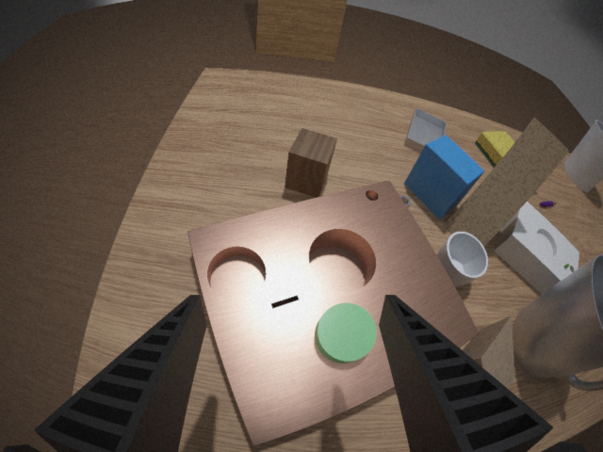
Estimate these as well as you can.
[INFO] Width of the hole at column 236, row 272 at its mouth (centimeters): 4 centimetres
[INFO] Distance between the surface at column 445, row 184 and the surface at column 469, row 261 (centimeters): 8 centimetres
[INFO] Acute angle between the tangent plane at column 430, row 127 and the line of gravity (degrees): 89°
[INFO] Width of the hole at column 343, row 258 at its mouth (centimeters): 5 centimetres
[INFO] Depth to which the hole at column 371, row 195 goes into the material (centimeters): 1 centimetre
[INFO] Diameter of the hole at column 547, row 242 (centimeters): 4 centimetres
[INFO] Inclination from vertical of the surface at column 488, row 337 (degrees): 0°
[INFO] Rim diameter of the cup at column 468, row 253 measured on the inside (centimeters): 4 centimetres
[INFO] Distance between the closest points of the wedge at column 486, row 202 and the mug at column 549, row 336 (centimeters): 8 centimetres
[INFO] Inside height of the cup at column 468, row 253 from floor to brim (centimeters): 3 centimetres
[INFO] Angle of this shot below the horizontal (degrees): 57°
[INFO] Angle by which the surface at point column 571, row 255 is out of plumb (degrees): 90°
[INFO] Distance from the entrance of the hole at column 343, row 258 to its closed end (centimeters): 3 centimetres
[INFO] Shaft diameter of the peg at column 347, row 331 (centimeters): 4 centimetres
